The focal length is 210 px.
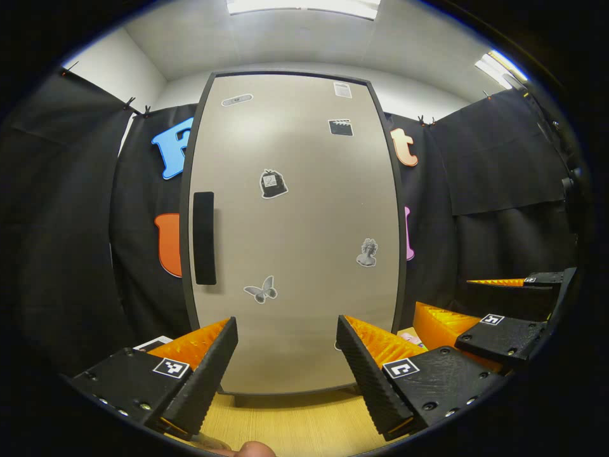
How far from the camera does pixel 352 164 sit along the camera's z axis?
337 millimetres

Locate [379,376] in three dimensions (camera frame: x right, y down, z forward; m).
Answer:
(0.035, 0.074, 0.063)

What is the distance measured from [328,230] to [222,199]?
17.3cm

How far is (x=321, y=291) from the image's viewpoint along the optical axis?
1.011ft

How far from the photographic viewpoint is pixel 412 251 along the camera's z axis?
0.85 meters

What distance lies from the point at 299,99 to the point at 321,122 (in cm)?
8.0

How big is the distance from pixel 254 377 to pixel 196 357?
1.015 feet

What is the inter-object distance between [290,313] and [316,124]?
380 mm

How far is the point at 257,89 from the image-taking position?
318 millimetres

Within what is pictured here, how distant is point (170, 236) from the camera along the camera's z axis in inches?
26.67

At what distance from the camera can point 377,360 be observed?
0.254 ft

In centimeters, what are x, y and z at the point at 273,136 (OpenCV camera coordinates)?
(-5.2, -18.1, 31.4)

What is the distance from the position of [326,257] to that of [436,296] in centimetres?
91.9

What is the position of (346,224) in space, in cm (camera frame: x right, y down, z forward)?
(6.8, -0.8, 32.5)

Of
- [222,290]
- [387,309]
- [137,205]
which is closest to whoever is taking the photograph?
[222,290]

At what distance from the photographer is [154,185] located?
0.70 metres

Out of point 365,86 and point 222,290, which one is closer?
point 222,290

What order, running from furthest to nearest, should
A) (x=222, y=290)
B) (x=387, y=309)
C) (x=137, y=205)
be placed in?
(x=137, y=205), (x=387, y=309), (x=222, y=290)

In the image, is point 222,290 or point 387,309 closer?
point 222,290

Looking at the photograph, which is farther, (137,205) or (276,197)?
(137,205)

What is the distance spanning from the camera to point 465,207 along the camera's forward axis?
78.7cm

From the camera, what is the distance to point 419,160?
0.93 meters

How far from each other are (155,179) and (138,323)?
0.77m
